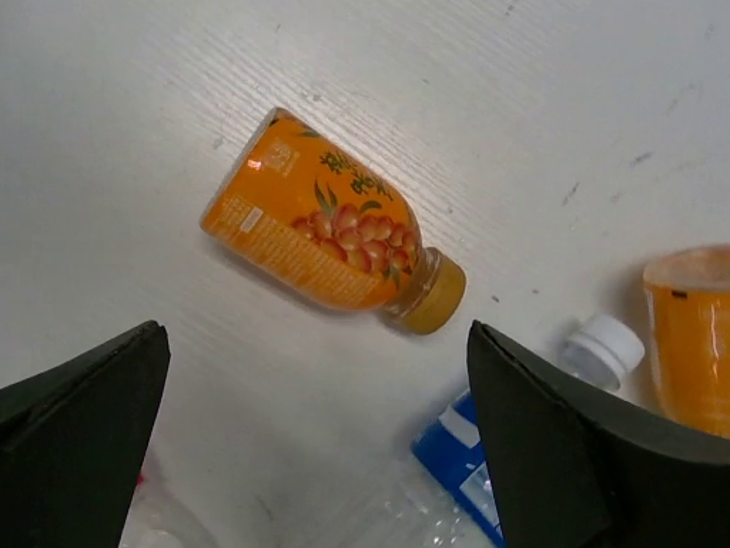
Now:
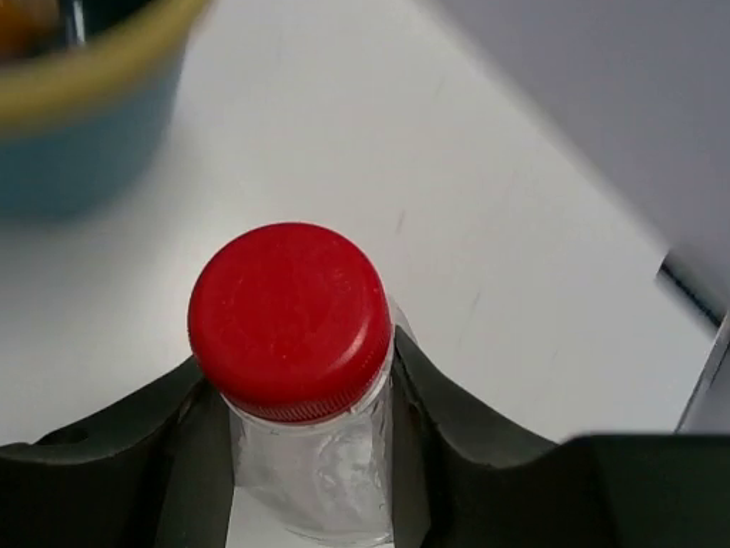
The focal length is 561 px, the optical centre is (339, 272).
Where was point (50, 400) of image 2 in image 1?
out of view
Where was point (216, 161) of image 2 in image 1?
out of view
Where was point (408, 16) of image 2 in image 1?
out of view
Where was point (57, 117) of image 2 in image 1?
out of view
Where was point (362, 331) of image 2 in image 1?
moved
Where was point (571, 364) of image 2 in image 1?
out of view
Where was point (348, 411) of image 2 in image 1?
moved
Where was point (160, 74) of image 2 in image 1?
out of view
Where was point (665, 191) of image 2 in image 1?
out of view
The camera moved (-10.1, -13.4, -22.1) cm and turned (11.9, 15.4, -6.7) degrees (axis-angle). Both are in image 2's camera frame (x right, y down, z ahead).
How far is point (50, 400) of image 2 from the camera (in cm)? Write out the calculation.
Match in image 1: out of view, so can't triangulate
Depth by eye ~ 42.5 cm
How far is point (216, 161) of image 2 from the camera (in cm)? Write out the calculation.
Match in image 1: out of view, so can't triangulate
Depth by eye ~ 50.2 cm
